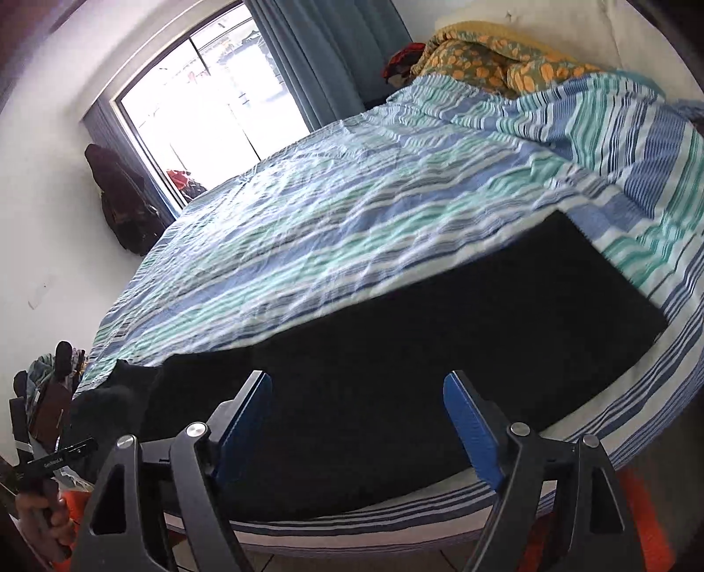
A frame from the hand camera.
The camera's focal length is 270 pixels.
[INFO] nearer of point (270,119) and point (245,328): point (245,328)
[INFO] spatial distance point (252,139) to point (356,302): 277.8 centimetres
[INFO] point (262,84) observed depth: 187.8 centimetres
[INFO] point-to-point distance point (262,84)–point (381,313): 282.6 centimetres
